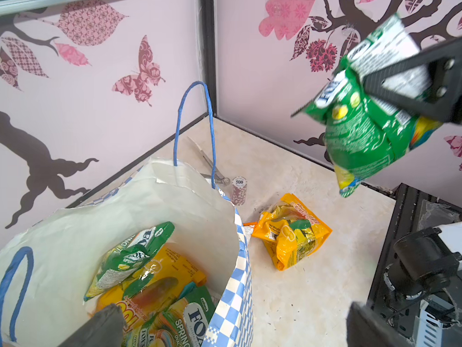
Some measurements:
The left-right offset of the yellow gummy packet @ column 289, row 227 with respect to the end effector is 125 mm right.
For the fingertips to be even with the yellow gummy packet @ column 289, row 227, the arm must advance 342 mm.
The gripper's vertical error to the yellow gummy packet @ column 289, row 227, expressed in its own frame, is 208 mm down.
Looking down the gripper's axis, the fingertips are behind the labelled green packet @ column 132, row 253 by 222 mm.
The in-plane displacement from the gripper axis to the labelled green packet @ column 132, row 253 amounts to 156 mm left and 167 mm down.
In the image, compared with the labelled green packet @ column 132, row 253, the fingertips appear lower.
